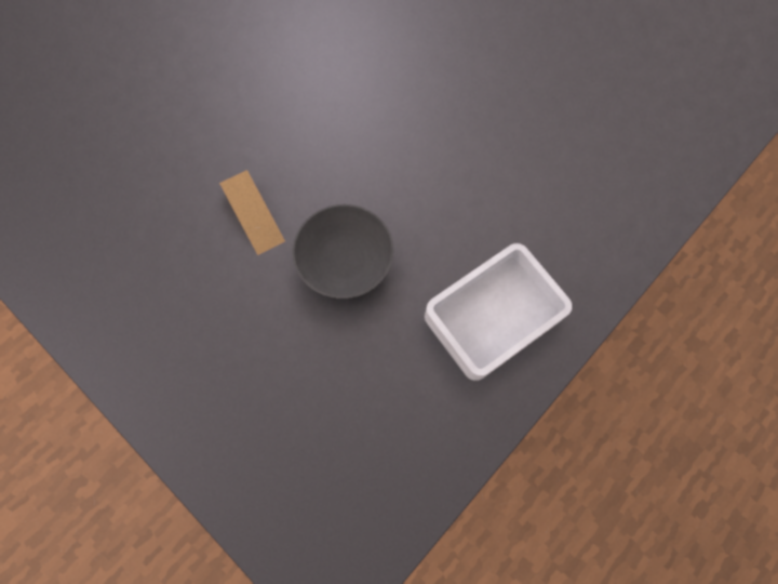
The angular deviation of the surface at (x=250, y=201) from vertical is 77 degrees.
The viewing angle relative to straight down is 18 degrees.
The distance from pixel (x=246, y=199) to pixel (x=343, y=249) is 16.7cm.
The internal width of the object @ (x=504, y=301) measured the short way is 10.9cm.
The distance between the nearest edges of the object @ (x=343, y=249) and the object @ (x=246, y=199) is 3.9cm.
